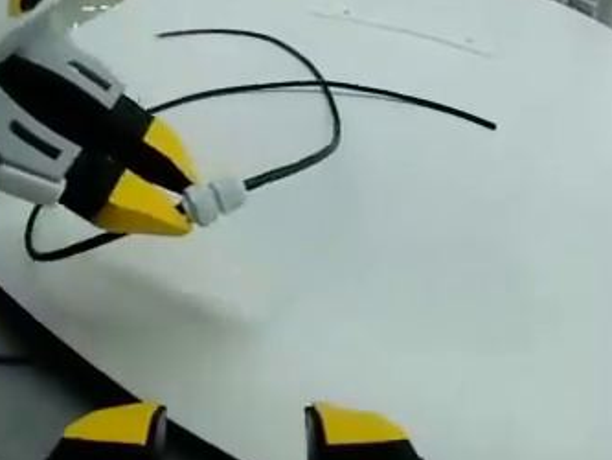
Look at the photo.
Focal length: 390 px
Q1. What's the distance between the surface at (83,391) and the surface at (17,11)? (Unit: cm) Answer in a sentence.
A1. Taking depth into account, the surface at (83,391) and the surface at (17,11) are 22.4 centimetres apart.

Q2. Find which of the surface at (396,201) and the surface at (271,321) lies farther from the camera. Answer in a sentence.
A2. Depth comparison of the surface at (396,201) and the surface at (271,321): the farther is the surface at (396,201).

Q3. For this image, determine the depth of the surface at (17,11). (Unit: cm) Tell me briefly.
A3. The surface at (17,11) sits 9.4 centimetres from the camera.

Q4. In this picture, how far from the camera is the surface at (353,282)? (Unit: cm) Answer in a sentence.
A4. Looking through the camera, the surface at (353,282) is about 25.9 centimetres away.

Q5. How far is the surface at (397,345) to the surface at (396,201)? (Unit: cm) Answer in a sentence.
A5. The Euclidean distance from the surface at (397,345) to the surface at (396,201) measures 11.9 centimetres.

